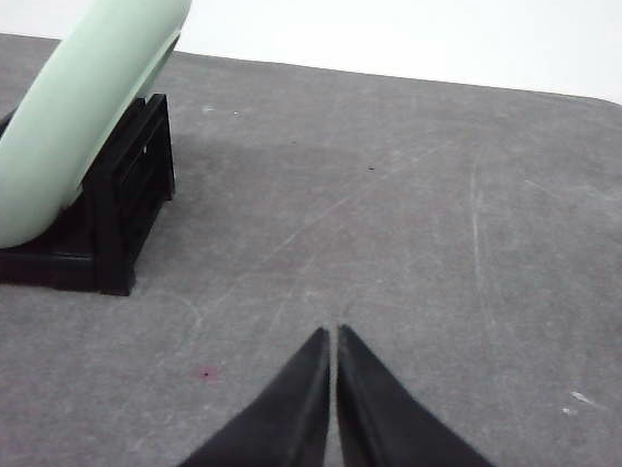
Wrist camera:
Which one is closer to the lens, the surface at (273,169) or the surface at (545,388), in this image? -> surface at (545,388)
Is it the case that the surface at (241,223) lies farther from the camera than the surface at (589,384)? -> yes
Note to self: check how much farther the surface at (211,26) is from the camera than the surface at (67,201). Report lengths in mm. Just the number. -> 415
